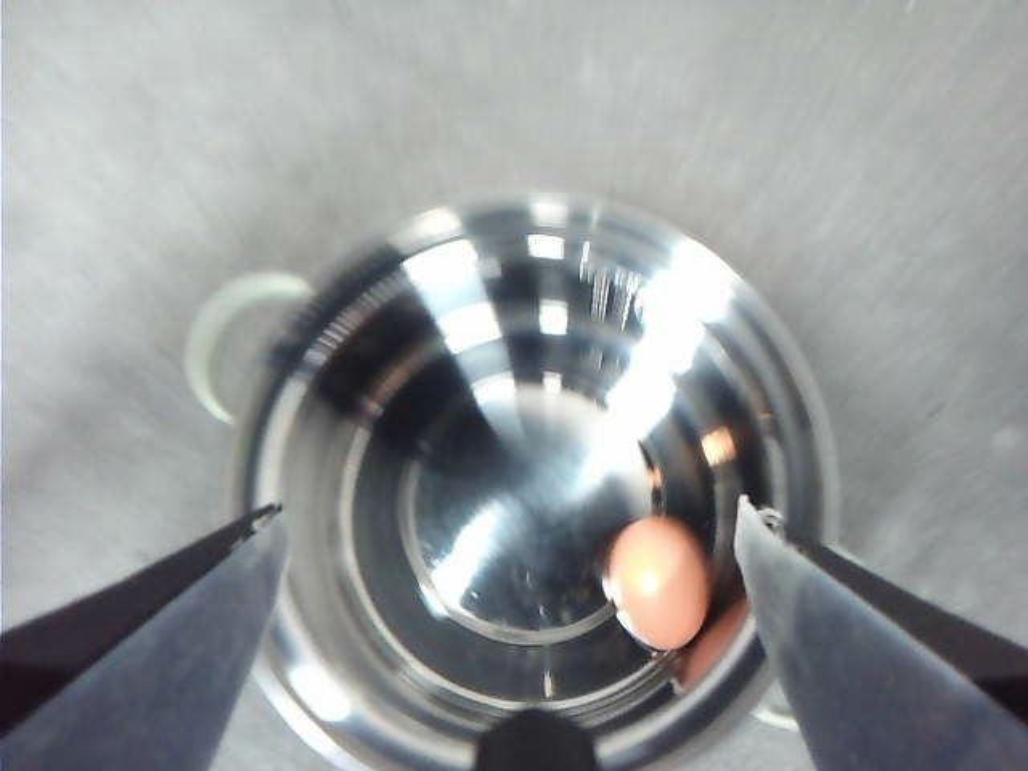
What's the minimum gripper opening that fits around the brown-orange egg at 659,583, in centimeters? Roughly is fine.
about 4 cm
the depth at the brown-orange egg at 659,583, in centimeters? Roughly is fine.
about 31 cm
